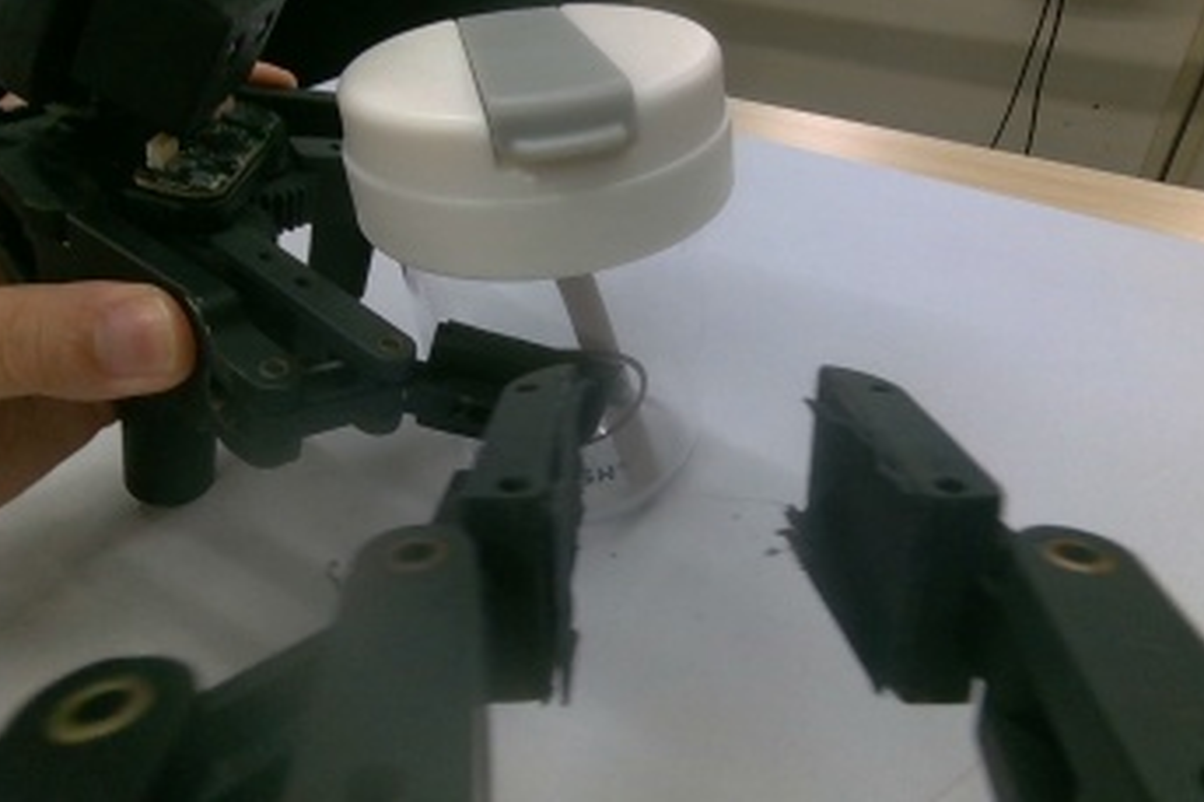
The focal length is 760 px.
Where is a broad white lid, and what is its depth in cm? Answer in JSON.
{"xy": [519, 201], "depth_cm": 13.2}
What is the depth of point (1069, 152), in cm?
129.5
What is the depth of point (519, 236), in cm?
13.5
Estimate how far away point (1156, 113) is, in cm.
119.6
